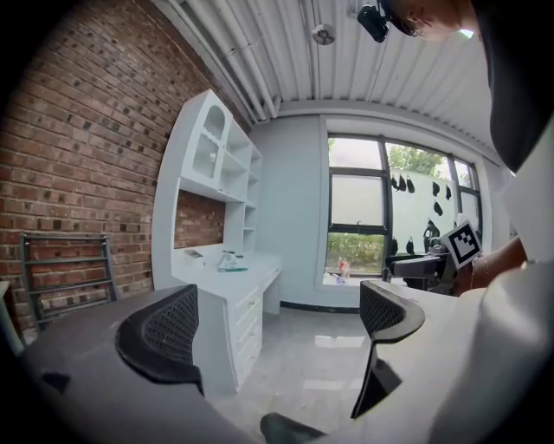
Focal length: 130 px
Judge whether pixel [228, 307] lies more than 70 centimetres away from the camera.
No

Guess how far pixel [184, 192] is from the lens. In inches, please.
Around 35.0 inches

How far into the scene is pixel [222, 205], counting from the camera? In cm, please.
Around 137.2 centimetres

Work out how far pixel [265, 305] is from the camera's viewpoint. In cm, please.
Around 143.1 centimetres

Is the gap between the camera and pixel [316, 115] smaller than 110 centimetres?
No

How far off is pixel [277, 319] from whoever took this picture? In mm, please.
Around 1288 millimetres

